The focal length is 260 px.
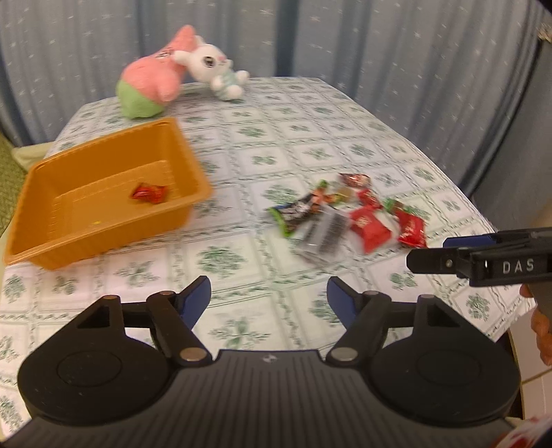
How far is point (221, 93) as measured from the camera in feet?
1.809

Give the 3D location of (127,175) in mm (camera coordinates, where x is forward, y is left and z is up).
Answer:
(369, 229, 69)

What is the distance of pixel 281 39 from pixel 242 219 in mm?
735

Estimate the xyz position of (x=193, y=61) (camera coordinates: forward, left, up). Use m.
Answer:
(0.473, 0.167, 0.345)

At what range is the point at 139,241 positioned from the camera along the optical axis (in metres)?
0.290

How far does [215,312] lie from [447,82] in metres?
1.263

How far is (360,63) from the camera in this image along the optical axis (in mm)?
793

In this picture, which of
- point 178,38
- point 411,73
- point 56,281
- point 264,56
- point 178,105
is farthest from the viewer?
point 411,73

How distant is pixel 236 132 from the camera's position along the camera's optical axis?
465 mm

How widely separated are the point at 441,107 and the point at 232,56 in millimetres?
955

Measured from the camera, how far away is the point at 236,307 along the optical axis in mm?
248

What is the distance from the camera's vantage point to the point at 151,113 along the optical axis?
1.590ft

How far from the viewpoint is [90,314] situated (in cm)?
7.1

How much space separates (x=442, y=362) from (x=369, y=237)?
26.5cm

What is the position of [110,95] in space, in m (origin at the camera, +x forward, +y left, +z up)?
(0.768, 0.611, 0.470)

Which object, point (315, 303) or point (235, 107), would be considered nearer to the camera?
point (315, 303)

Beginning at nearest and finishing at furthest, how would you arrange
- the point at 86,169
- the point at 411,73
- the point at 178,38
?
the point at 86,169, the point at 178,38, the point at 411,73

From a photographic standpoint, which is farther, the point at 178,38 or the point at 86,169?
the point at 178,38

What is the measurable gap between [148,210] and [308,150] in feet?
0.999

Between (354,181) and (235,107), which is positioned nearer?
(354,181)

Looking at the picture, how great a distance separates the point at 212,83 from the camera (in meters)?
0.527

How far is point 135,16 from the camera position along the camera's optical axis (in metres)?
0.589

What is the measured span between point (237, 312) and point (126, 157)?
304 millimetres
